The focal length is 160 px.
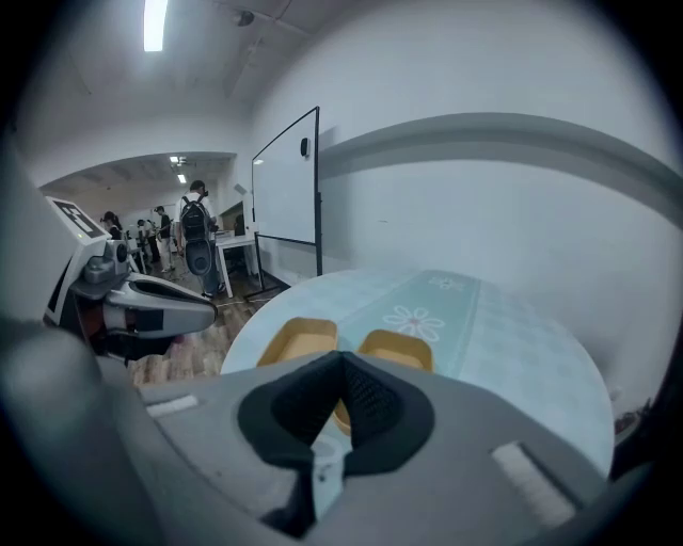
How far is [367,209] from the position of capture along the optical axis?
1045 mm

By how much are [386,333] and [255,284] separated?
2.766m

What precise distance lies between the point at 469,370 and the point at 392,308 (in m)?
0.258

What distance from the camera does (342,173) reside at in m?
1.112

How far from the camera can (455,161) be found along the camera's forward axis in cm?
60.6

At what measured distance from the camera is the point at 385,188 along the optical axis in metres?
0.912

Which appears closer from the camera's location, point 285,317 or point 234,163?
point 285,317

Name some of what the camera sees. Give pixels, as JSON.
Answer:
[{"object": "distance", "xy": [193, 229]}]

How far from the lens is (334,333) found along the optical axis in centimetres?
31.9

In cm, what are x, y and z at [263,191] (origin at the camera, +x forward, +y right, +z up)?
(146.6, -81.0, 83.4)

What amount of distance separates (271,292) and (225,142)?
263.2cm

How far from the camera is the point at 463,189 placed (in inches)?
24.49

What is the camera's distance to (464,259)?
27.68 inches

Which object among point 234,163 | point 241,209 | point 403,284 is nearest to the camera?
point 403,284

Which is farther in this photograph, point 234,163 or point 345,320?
point 234,163

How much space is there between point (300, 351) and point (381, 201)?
0.960m

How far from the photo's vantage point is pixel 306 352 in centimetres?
29.3

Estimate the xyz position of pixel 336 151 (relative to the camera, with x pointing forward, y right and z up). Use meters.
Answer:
(1.026, -0.037, 0.886)
